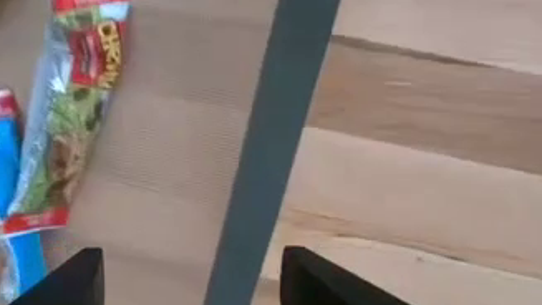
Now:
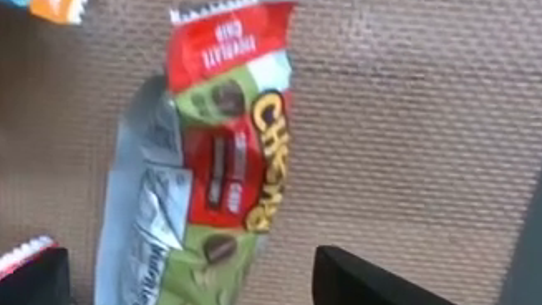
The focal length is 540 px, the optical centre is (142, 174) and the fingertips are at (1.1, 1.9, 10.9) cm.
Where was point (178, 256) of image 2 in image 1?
[62, 96]
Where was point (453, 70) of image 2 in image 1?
[212, 21]
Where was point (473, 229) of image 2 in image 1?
[222, 107]
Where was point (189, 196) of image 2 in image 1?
[71, 67]
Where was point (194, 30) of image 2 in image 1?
out of view
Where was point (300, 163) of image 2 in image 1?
[135, 62]
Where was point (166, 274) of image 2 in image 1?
[56, 104]
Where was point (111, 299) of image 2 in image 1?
[34, 122]
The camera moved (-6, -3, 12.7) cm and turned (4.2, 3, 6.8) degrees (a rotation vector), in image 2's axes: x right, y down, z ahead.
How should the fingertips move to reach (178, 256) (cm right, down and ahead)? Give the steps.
Match in image 1: (62, 96)
Lens distortion: small
Without the rotation = (62, 96) rotated by (-4.2, -3, -6.8) degrees = (27, 147)
Parallax in x = 27 - 178 = -151 px
Pixels from centre = 27 - 142 = -115 px
Depth = (focal length * move right - pixels from centre * move ahead) / parallax = (540 * (-6) - (-115) * 12.7) / (-151) = (-3240 - (-1460.5)) / (-151) = -1779.5 / (-151) = 11.8 cm
Right of the camera = (x - centre x) * depth / focal length = (178 - 142) * 11.8 / 540 = 0.8 cm
Down from the camera = (y - centre y) * depth / focal length = (256 - 174) * 11.8 / 540 = 1.8 cm
From the fingertips = (right, down, depth) - fingertips = (0.8, 1.8, 11.8) - (1.1, 1.9, 10.9) = (-0.3, -0.1, 0.9) cm
Is that point where the fingertips would close? maybe
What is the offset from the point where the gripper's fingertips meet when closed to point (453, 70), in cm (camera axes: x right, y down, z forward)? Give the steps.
Match in image 1: (212, 21)
Lens distortion: small
Without the rotation = (212, 21) rotated by (-4.2, -3, -6.8) degrees = (167, 58)
Parallax in x = 167 - 453 = -286 px
Pixels from centre = 167 - 142 = 25 px
Depth = (focal length * move right - pixels from centre * move ahead) / parallax = (540 * (-6) - 25 * 12.7) / (-286) = (-3240 - 317.5) / (-286) = -3557.5 / (-286) = 12.4 cm
Right of the camera = (x - centre x) * depth / focal length = (453 - 142) * 12.4 / 540 = 7.1 cm
Down from the camera = (y - centre y) * depth / focal length = (70 - 174) * 12.4 / 540 = -2.4 cm
From the fingertips = (right, down, depth) - fingertips = (7.1, -2.4, 12.4) - (1.1, 1.9, 10.9) = (6.0, -4.3, 1.5) cm
Is that point where the fingertips would close? no
